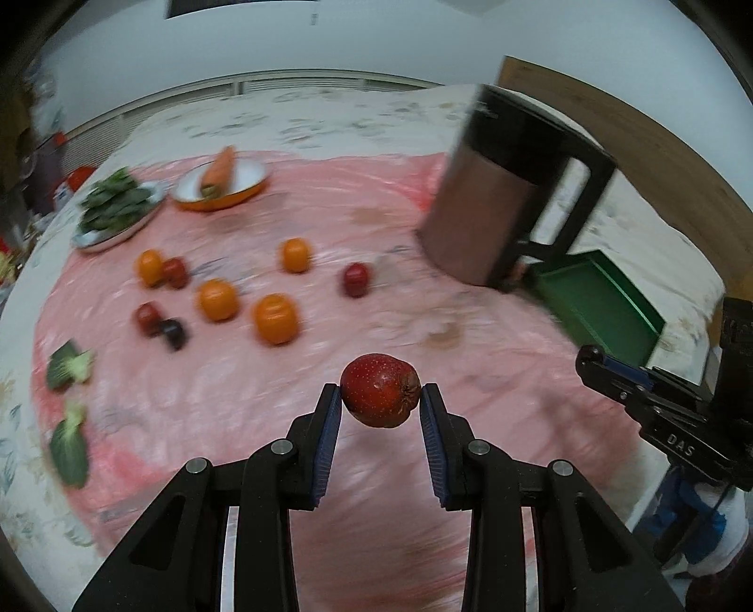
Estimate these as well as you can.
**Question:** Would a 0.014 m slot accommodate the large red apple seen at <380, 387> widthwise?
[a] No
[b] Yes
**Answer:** [a] No

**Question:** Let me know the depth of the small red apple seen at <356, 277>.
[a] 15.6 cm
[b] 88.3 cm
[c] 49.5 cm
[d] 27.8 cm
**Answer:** [d] 27.8 cm

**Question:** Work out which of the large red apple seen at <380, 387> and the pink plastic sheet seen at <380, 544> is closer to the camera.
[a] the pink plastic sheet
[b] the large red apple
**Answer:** [b] the large red apple

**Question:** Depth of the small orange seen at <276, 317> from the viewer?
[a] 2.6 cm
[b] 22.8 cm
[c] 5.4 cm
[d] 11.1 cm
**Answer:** [b] 22.8 cm

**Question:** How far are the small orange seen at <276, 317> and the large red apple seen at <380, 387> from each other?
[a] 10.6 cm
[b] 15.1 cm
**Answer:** [b] 15.1 cm

